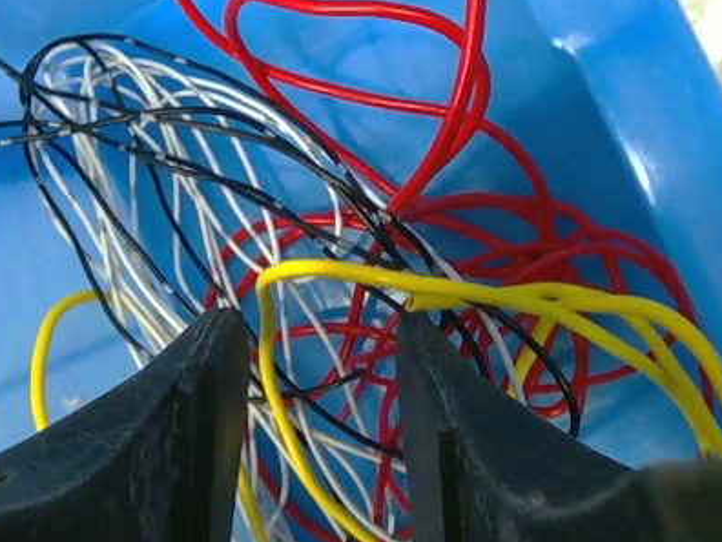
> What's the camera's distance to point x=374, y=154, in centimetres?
18.5 cm
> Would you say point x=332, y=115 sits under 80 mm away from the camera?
no
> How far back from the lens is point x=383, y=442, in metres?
0.194 m
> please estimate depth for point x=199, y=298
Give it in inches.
7.8 in
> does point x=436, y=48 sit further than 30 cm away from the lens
no
